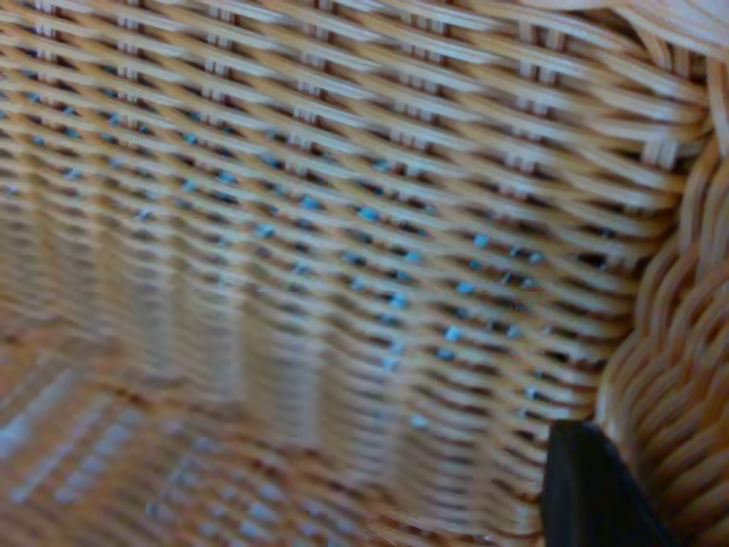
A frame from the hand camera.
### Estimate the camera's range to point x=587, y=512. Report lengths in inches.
Roughly 3.7 inches from the viewpoint.

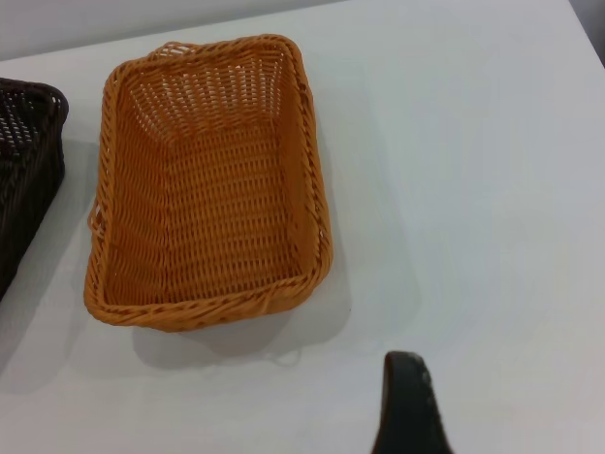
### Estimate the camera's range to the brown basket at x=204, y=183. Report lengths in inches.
Roughly 23.1 inches from the viewpoint.

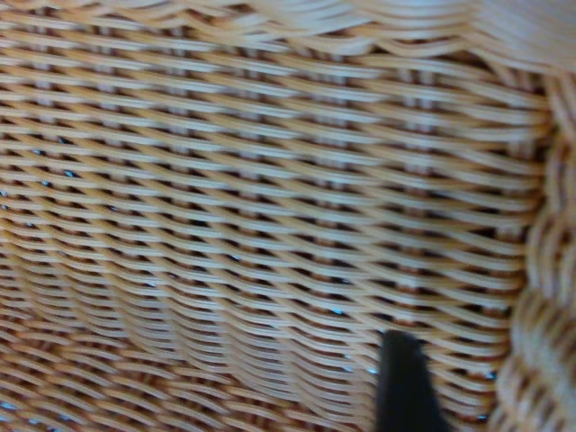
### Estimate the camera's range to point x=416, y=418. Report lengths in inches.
Roughly 3.5 inches from the viewpoint.

